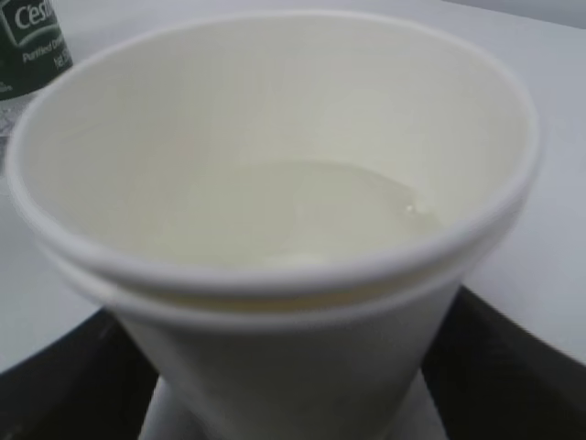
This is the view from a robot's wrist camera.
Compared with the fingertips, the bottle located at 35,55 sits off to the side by 116 mm left.
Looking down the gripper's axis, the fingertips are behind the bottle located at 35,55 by 123 mm.
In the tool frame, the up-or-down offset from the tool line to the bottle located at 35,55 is 49 mm up.
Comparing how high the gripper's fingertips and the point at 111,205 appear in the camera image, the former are lower.
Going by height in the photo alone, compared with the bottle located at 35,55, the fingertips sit lower.
